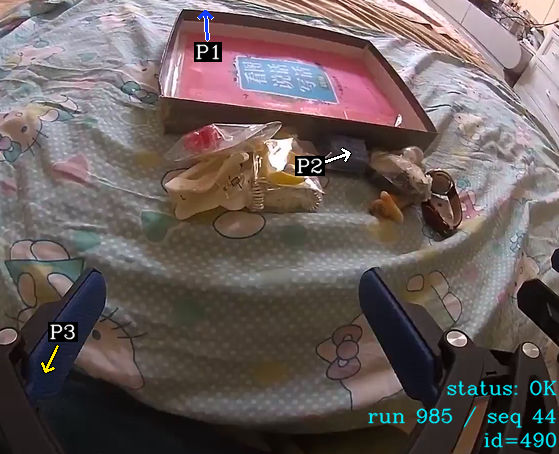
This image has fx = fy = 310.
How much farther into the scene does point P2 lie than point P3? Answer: My estimate is 8.9 inches.
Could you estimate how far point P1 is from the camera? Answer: I'd estimate 13.7 inches.
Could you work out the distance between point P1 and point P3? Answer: roughly 17.6 inches
